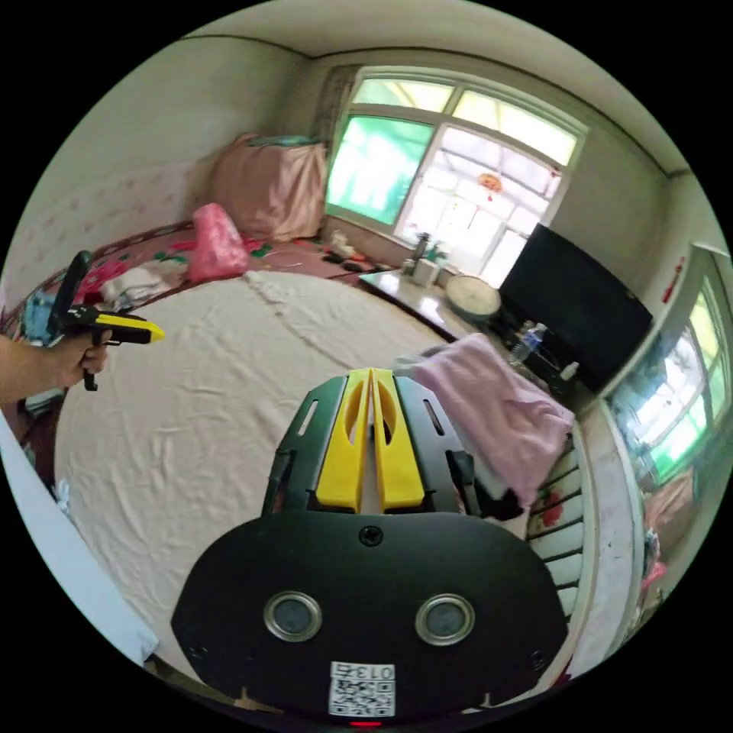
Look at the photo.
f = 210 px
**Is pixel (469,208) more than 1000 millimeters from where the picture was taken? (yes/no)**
Yes

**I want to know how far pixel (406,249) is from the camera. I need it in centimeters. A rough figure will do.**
125 centimeters.

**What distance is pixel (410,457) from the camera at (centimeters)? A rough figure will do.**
I'd estimate 7 centimeters.

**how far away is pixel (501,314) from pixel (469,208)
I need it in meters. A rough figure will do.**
Around 3.12 meters, point to point.

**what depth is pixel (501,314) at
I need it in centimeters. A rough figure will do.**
About 106 centimeters from the camera.

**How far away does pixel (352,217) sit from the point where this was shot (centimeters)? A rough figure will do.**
It's about 140 centimeters away.

